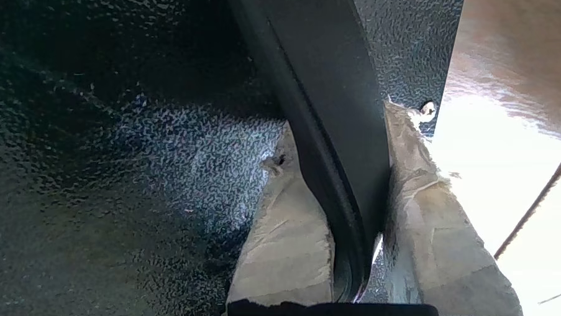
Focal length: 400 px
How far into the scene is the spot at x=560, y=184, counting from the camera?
74.1 centimeters
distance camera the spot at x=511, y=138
61.7 centimeters
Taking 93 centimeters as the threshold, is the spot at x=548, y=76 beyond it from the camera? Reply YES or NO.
NO
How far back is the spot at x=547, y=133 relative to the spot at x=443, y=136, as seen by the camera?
8.7 centimeters
